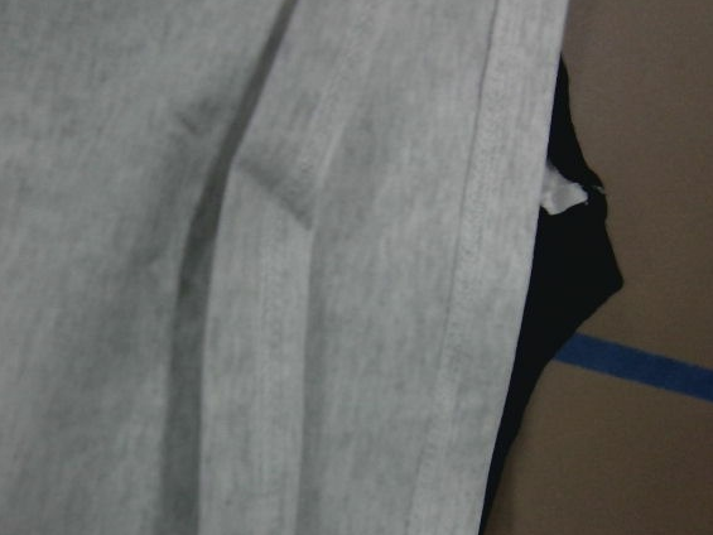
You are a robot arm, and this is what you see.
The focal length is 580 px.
- viewer distance to the spot at pixel (490,264): 16.0 centimeters
- the spot at pixel (367,144) z distance from camera: 15.4 centimeters
- 3D distance between the spot at pixel (62,87) and the spot at pixel (482,212): 11.1 centimeters
- est. distance the spot at pixel (9,58) to the spot at pixel (367,144): 8.9 centimeters
- depth of the spot at pixel (482,212): 16.2 centimeters
- depth to the spot at pixel (603,517): 17.2 centimeters
- viewer distance to the spot at pixel (677,130): 18.8 centimeters
- sensor-to-spot at pixel (9,58) distance: 13.7 centimeters
